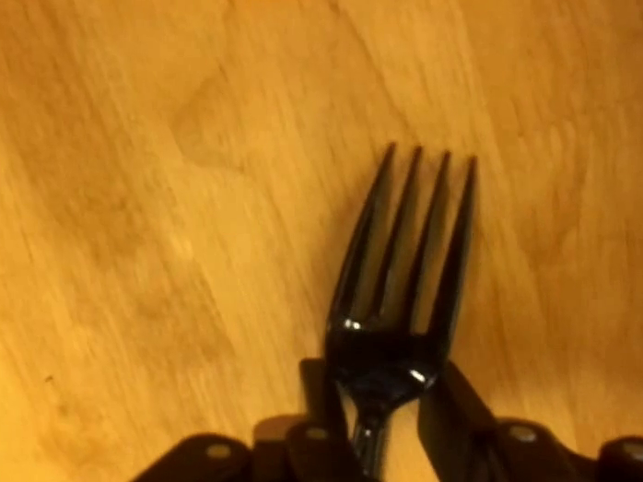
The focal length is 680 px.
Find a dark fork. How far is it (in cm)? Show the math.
Location: (384, 358)
Endpoints: (333, 297), (455, 324)
Size in the image = sqrt((455 - 333)^2 + (324 - 297)^2) = 125 px
Actual size: about 2.8 cm
Depth = focal length * actual size / size in the image = 680 * 2.8 / 125 = 15.2 cm
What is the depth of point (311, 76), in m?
0.154
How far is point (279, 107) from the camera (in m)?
0.159
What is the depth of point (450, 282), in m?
0.151
